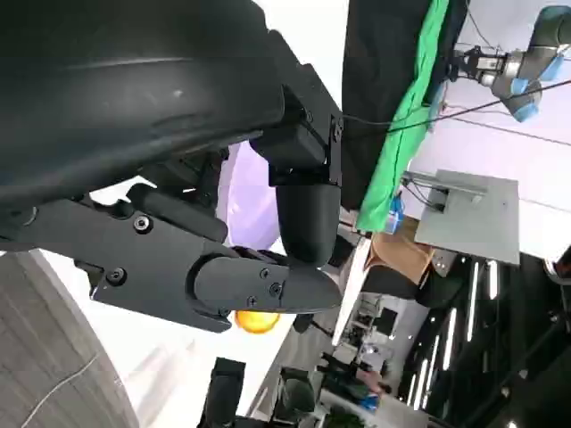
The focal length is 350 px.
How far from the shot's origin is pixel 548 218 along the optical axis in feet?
6.945

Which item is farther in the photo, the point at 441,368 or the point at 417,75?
the point at 441,368

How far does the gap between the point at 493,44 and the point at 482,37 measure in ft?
0.232

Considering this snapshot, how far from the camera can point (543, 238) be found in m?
2.191

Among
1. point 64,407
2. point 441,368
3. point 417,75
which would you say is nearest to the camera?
point 417,75

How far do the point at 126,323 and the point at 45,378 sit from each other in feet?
4.024

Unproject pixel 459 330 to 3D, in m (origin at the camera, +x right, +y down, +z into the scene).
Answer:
(2.489, 1.706, 5.143)

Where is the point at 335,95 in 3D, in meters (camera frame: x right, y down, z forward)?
(0.074, -0.200, 0.584)

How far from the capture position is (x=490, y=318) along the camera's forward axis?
4.703 metres

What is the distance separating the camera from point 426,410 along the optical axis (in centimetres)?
506.2

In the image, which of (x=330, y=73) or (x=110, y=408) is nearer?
(x=330, y=73)

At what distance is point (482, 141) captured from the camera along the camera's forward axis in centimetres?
207.4

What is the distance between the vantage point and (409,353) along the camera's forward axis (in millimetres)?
5750

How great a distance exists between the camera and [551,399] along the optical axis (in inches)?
110.95

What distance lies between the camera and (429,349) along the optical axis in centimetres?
539.3

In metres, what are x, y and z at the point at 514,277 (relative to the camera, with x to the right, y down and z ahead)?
(2.651, 0.743, 4.116)

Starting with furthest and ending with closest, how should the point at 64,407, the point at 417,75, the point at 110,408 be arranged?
the point at 110,408, the point at 64,407, the point at 417,75

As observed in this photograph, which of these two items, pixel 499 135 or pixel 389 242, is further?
pixel 499 135

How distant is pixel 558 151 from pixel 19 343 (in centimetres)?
256.1

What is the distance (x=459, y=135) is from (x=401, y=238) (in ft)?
3.606

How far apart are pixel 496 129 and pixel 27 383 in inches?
96.13

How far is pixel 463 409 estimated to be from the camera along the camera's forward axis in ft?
14.646

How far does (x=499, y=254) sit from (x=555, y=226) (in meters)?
1.279
